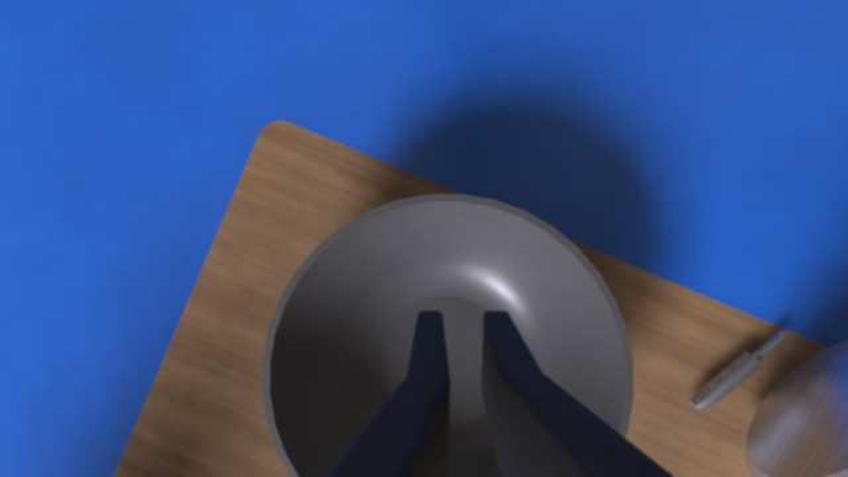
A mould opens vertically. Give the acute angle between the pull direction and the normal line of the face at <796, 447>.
Roughly 90°.
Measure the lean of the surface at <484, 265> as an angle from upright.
Roughly 49°.
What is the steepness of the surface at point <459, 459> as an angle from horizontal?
Roughly 37°.
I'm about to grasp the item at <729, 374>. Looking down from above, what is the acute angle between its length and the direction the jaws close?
Roughly 39°.
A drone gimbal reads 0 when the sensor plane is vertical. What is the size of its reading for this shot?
Roughly 87°.
